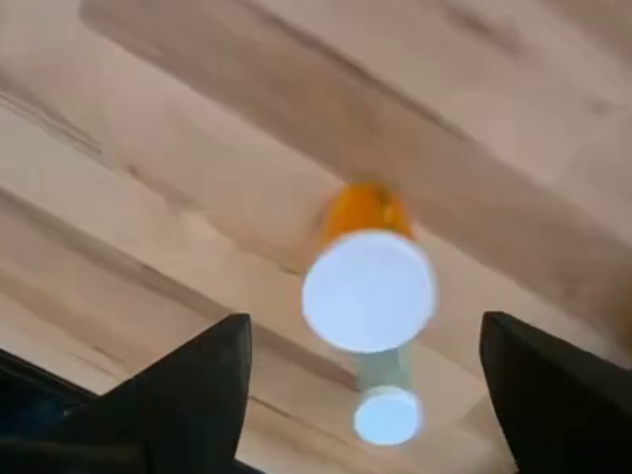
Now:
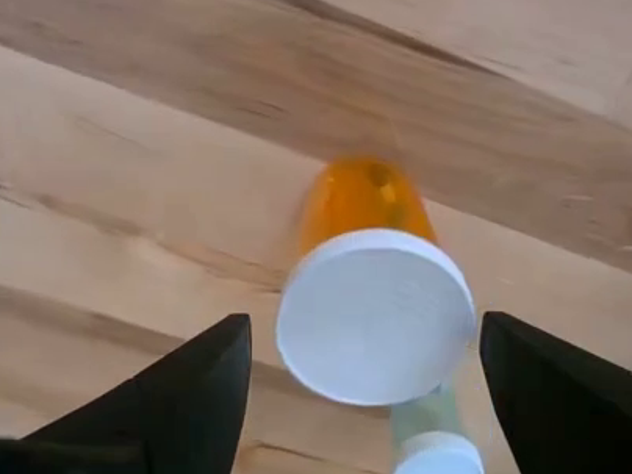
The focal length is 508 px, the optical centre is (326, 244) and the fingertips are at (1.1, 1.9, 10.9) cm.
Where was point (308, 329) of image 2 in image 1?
[328, 291]
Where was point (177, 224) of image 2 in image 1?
[227, 205]
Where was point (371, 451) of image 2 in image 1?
[329, 414]
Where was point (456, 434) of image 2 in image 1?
[404, 389]
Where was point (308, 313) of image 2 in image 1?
[329, 282]
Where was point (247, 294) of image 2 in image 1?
[265, 269]
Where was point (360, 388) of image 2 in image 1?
[350, 334]
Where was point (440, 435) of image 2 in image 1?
[395, 389]
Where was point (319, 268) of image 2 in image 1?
[341, 251]
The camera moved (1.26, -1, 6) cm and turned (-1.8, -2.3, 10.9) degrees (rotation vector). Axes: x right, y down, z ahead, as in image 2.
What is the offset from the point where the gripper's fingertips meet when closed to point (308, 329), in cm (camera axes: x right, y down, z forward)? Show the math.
Same point in image 1: (328, 291)
Lens distortion: small
With the camera's turn undone = (328, 291) rotated by (1.8, 2.3, -10.9) degrees = (356, 272)
Disparity in y = 272 − 329 = -57 px
Pixels from centre = 272 − 244 = 28 px
Depth = (focal length × move down − pixels from centre × move ahead) ÷ disparity = (508 × (-1) − 28 × 6) ÷ (-57) = (-508 − 168) ÷ (-57) = -676 ÷ (-57) = 11.9 cm
Right of the camera = (x − centre x) × depth ÷ focal length = (308 − 326) × 11.9 ÷ 508 = -0.4 cm
Down from the camera = (y − centre y) × depth ÷ focal length = (329 − 244) × 11.9 ÷ 508 = 2.0 cm
Offset = (right, down, depth) − fingertips = (-0.4, 2.0, 11.9) − (1.1, 1.9, 10.9) = (-1.5, 0.1, 1.0) cm
Would closing now pinch that exact spot? maybe
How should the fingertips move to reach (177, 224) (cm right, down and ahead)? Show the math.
Same point in image 1: (227, 205)
Lens distortion: small
With the camera's turn undone = (227, 205) rotated by (1.8, 2.3, -10.9) degrees = (241, 207)
Disparity in x = 241 − 177 = 64 px
Pixels from centre = 241 − 326 = -85 px
Depth = (focal length × move right − pixels from centre × move ahead) ÷ disparity = (508 × 1.26 − (-85) × 6) ÷ 64 = (640.08 − (-510)) ÷ 64 = 1150.08 ÷ 64 = 18.0 cm
Right of the camera = (x − centre x) × depth ÷ focal length = (177 − 326) × 18.0 ÷ 508 = -5.3 cm
Down from the camera = (y − centre y) × depth ÷ focal length = (224 − 244) × 18.0 ÷ 508 = -0.7 cm
Offset = (right, down, depth) − fingertips = (-5.3, -0.7, 18.0) − (1.1, 1.9, 10.9) = (-6.4, -2.6, 7.1) cm
Would closing now pinch that exact spot? no
